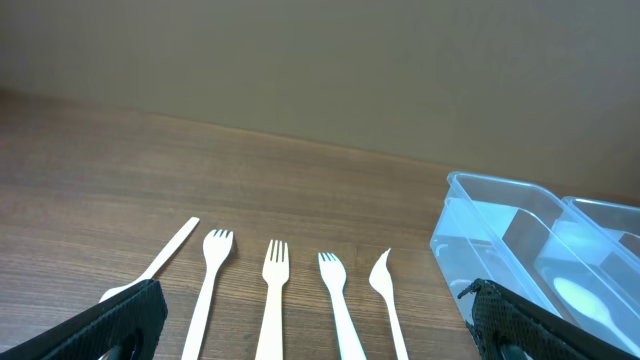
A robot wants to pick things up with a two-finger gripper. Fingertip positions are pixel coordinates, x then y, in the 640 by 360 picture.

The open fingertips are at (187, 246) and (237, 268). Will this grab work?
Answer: Yes

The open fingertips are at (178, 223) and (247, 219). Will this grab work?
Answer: No

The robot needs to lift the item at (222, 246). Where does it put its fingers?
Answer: [[191, 251], [240, 258]]

